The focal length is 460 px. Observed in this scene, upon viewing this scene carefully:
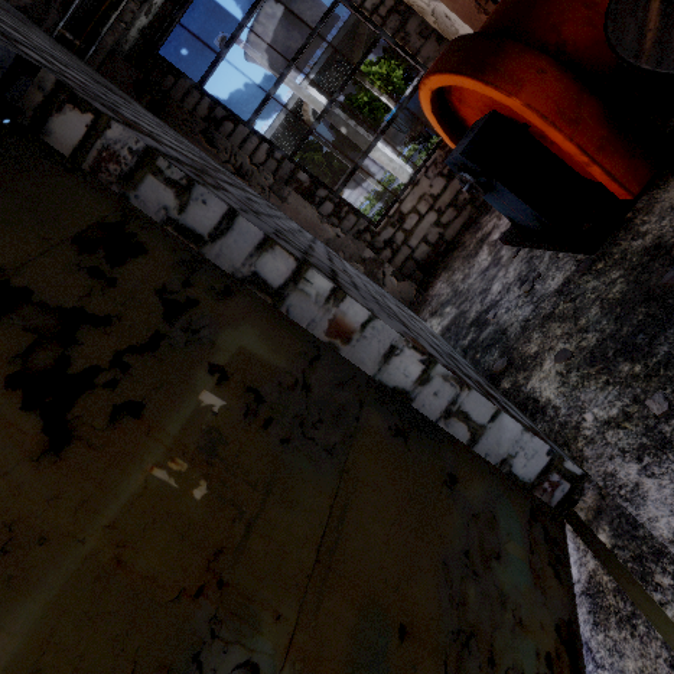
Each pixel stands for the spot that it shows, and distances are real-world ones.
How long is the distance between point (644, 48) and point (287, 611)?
4214mm

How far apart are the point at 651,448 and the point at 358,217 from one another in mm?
6693

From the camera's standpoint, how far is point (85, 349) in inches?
73.2

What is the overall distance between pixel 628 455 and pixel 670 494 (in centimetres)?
37

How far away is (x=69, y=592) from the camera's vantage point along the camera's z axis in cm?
144

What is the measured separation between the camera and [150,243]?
2352 millimetres

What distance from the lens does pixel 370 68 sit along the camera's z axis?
49.5 meters

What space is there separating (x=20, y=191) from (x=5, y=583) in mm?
1614

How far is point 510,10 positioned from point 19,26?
4.60m

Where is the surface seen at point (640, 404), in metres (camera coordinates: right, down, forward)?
(1.98, 0.43, 3.00)

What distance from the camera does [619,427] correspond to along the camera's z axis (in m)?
3.03

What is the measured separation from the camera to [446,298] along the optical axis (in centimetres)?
731

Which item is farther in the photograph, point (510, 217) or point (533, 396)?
point (510, 217)

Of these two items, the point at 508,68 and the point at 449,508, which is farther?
the point at 508,68

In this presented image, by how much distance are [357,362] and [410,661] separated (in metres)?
1.37

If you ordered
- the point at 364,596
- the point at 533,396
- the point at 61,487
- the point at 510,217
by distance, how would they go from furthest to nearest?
the point at 510,217 > the point at 533,396 > the point at 364,596 > the point at 61,487

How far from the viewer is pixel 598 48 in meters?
3.99

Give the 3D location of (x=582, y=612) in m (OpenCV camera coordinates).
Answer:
(1.34, 1.48, 2.63)

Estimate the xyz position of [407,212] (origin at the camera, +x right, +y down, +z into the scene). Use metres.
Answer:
(1.36, -2.41, 8.60)

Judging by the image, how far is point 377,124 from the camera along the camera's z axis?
50509 mm

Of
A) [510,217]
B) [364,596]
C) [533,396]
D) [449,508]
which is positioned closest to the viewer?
[364,596]

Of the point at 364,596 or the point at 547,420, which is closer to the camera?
the point at 364,596

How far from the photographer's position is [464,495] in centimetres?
259
